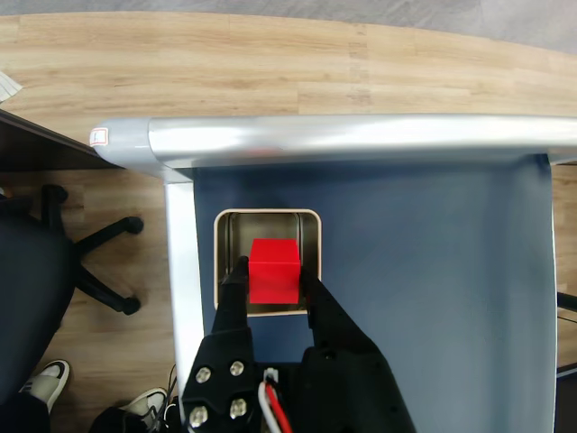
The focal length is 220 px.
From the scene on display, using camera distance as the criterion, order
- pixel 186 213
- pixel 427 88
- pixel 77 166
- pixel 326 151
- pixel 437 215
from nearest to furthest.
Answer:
1. pixel 326 151
2. pixel 186 213
3. pixel 437 215
4. pixel 77 166
5. pixel 427 88

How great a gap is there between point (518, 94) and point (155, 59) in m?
1.542

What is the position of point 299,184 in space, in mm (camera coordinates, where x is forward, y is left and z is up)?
(249, -20, 35)

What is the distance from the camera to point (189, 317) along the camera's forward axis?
0.229 metres

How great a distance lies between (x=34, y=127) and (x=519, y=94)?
5.678 feet

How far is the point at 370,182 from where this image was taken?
0.259 m

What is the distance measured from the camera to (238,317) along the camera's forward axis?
0.333 ft

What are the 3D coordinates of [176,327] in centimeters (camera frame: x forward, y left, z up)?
(22.7, 10.8, -11.3)

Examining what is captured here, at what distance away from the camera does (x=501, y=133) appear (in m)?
0.156

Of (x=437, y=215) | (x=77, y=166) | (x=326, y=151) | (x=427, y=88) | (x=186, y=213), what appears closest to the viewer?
(x=326, y=151)

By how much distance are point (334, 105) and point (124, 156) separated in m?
0.891

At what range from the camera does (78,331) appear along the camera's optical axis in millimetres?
772

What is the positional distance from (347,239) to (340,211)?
3.4cm

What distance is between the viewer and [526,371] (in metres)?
0.287

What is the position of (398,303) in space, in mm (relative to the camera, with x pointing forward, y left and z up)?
(266, -138, -104)

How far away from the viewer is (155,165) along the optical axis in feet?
0.501

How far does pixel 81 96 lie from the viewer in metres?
0.773

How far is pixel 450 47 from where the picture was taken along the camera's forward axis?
3.097 feet

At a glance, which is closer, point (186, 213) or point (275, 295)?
point (275, 295)

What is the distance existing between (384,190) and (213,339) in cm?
24.0

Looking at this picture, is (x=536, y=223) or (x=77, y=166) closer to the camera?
(x=536, y=223)

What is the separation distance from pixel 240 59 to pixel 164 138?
890 mm

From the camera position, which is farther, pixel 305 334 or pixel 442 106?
pixel 442 106
